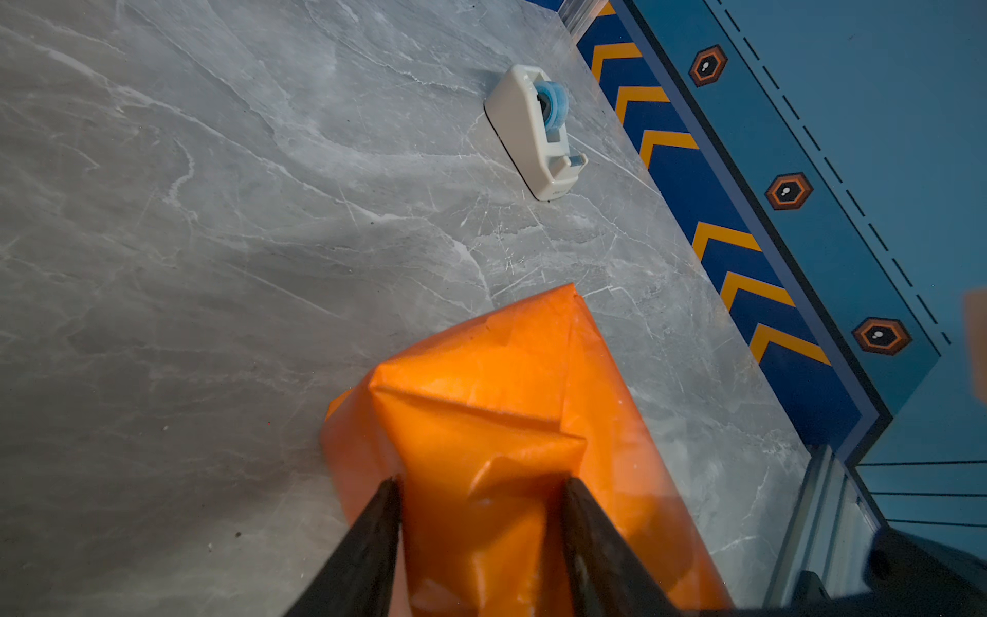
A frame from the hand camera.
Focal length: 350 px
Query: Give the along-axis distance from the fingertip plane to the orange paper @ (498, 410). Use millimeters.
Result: 7 mm
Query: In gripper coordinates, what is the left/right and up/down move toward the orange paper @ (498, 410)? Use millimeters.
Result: 5 mm to the right, 24 mm up
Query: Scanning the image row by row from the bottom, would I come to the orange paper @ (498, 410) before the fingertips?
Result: no
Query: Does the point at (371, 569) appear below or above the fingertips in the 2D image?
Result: below
